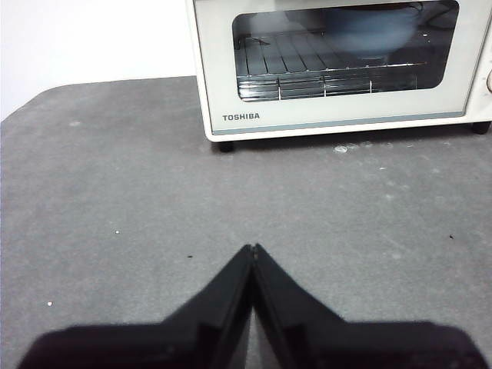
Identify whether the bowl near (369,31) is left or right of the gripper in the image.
right
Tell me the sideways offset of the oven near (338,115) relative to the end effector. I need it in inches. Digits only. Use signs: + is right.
3.9
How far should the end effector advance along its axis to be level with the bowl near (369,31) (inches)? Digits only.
11.0
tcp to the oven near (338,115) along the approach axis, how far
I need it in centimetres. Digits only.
29.9
